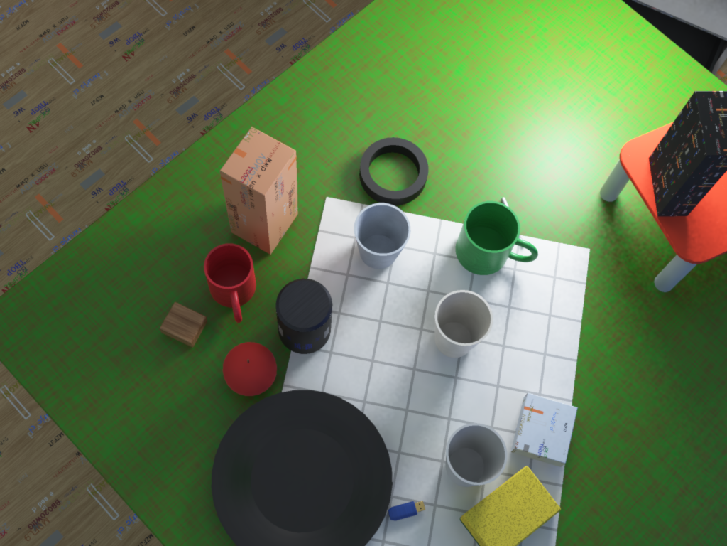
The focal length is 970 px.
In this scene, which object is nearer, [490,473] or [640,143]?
[490,473]

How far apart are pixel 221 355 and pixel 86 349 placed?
18.6cm

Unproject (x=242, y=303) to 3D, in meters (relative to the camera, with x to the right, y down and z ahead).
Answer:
(-0.171, 0.044, 1.377)

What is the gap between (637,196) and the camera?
1.476 meters

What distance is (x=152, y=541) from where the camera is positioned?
6.324ft

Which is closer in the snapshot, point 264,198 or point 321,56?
point 264,198

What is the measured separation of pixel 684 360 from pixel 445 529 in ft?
1.384

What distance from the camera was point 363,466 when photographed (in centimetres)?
129.8

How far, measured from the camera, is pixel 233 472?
50.54 inches

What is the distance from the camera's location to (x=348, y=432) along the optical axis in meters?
1.312

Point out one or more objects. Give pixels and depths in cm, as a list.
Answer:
- cup [475,455]: 131.6 cm
- box [260,189]: 122.9 cm

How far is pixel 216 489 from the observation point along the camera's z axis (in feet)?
4.163

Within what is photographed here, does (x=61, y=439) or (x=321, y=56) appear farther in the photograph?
(x=61, y=439)

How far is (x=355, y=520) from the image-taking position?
127.1cm

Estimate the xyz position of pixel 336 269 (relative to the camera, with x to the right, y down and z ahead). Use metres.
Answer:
(-0.040, -0.005, 1.406)

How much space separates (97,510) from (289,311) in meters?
0.911

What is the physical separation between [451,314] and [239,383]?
0.309 meters

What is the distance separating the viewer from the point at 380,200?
144.3cm
